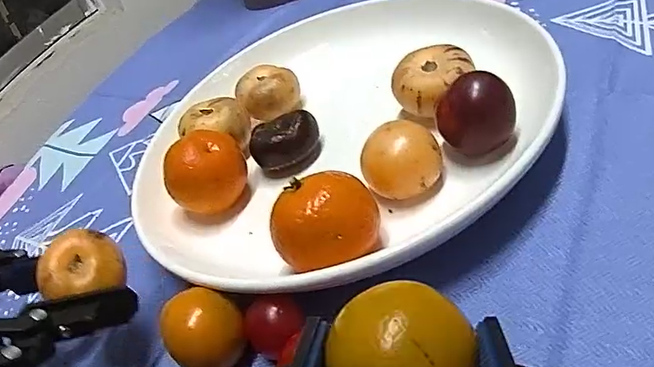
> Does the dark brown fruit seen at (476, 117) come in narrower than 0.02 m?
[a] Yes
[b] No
[b] No
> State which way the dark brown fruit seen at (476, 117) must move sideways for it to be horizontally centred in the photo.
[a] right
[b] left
[b] left
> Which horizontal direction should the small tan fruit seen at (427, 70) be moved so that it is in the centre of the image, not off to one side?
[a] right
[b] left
[b] left
